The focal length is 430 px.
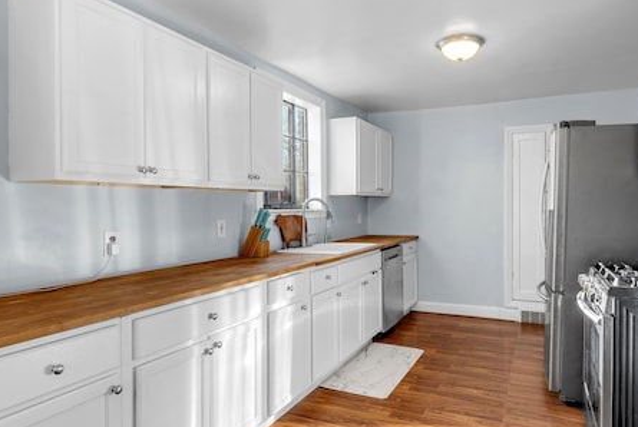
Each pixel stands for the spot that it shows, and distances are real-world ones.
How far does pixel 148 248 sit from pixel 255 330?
73 cm

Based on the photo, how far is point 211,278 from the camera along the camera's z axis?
7.01 feet

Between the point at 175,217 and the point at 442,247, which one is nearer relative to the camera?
the point at 175,217

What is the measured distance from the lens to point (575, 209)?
2.44 metres

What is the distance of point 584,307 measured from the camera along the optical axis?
2.06m

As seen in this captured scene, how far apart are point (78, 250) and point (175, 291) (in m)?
0.56

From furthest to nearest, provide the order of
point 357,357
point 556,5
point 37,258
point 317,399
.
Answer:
1. point 357,357
2. point 317,399
3. point 556,5
4. point 37,258

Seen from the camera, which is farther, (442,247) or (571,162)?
(442,247)

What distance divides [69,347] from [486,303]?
4168 millimetres

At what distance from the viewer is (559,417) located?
7.90 ft

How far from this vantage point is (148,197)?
2409 millimetres

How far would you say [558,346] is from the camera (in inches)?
102

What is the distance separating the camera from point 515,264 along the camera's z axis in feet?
14.6

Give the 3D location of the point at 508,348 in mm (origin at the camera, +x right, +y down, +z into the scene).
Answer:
(1656, 1184, 3599)

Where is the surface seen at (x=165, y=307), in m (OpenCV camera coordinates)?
(-0.59, 0.37, 1.75)

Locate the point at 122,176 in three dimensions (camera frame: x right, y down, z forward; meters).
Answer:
(-0.82, -0.15, 1.93)

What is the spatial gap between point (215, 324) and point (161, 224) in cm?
77

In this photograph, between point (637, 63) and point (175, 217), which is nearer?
point (175, 217)

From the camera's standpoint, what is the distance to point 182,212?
262 centimetres

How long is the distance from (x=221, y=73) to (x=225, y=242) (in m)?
1.09

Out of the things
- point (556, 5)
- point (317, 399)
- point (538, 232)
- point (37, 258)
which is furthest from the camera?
point (538, 232)

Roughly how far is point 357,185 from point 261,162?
1.58m

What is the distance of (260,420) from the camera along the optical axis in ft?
7.58
